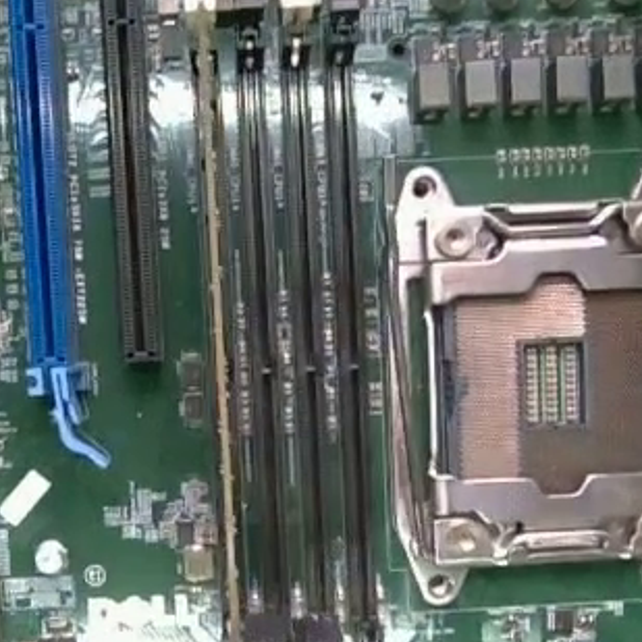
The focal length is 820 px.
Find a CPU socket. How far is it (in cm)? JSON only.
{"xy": [551, 383], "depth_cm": 19.2}
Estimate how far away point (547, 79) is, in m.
0.188
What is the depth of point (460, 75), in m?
0.187
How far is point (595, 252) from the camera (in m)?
0.187
